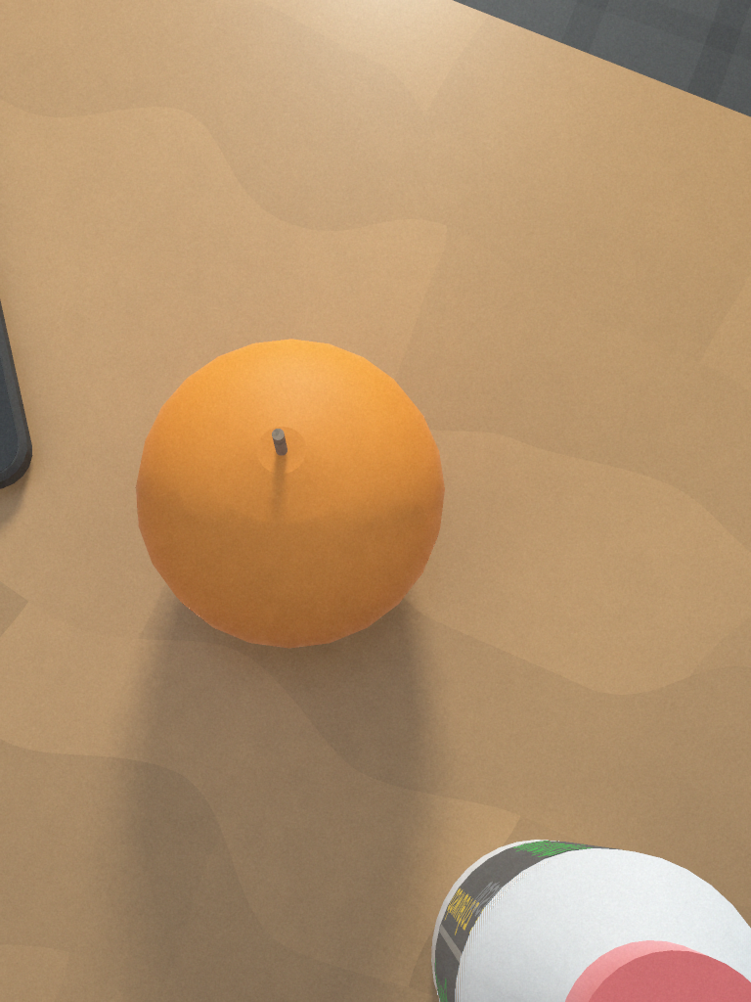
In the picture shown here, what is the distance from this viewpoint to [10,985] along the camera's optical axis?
0.886 ft

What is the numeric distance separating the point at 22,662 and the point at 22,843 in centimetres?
4.5

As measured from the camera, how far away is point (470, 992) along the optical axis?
0.189m

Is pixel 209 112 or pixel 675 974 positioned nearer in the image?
pixel 675 974

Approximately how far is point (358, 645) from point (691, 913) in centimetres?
12.6

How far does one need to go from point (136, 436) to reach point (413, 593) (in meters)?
0.086

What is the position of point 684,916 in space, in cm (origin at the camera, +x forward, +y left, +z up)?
(18.2, -5.0, -6.7)

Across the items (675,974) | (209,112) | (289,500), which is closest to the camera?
(675,974)

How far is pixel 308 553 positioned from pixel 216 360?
2.11 inches

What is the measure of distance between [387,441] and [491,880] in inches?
3.65

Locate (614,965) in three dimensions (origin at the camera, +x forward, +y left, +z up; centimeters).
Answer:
(16.0, -3.4, -6.6)

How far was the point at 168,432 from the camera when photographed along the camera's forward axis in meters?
0.247

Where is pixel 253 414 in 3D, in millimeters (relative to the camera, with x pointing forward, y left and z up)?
(240, 26, 18)

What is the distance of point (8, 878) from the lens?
277mm

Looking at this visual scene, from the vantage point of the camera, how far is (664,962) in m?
0.157

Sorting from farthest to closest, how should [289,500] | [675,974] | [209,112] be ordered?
[209,112] → [289,500] → [675,974]

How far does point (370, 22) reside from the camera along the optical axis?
0.343 metres

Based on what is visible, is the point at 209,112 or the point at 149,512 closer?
the point at 149,512

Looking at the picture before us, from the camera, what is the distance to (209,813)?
0.281 meters

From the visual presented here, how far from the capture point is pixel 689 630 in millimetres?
294

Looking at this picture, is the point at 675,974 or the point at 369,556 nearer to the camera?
the point at 675,974

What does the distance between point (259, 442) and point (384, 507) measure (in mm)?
30

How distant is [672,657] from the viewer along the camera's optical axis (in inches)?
11.52
